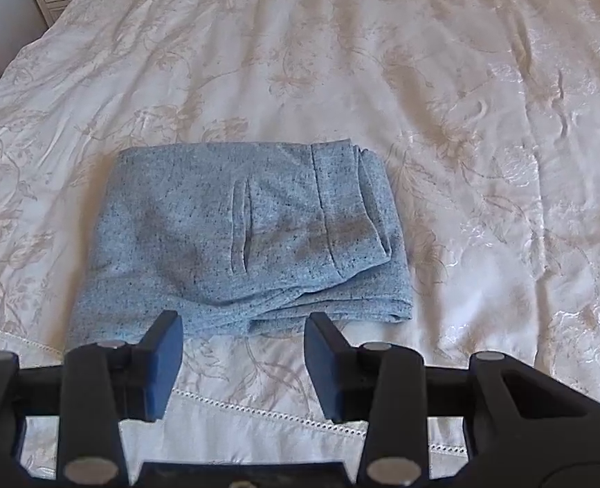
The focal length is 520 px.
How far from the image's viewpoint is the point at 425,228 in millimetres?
482

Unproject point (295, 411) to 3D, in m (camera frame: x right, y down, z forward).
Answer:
(-0.001, 0.133, 0.395)

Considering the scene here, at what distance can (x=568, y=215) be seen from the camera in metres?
0.471

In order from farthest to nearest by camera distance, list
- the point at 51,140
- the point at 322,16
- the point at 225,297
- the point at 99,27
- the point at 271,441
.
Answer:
the point at 99,27 > the point at 322,16 > the point at 51,140 > the point at 225,297 > the point at 271,441

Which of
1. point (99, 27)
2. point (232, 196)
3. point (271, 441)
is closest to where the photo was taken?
point (271, 441)

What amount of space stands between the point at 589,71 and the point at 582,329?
1.266ft

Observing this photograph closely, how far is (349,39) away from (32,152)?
1.566 ft

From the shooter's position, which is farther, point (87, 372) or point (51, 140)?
point (51, 140)

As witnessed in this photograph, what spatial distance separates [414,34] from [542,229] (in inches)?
14.62

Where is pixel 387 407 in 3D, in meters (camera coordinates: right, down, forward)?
(0.014, 0.026, 0.078)

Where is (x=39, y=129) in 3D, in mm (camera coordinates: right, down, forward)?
(-374, -163, 660)

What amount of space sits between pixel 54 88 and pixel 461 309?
679 millimetres

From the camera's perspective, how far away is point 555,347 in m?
0.392

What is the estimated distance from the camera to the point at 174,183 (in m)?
0.506

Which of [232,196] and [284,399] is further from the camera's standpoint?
[232,196]

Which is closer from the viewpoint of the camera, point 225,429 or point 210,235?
point 225,429

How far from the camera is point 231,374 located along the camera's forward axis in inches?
16.57

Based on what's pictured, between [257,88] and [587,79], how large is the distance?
0.447m

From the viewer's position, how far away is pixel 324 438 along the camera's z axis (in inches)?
14.86

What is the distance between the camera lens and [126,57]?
0.754m

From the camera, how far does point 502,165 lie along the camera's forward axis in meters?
0.518

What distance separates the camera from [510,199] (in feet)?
1.609

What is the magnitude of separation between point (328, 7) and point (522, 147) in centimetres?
41.9
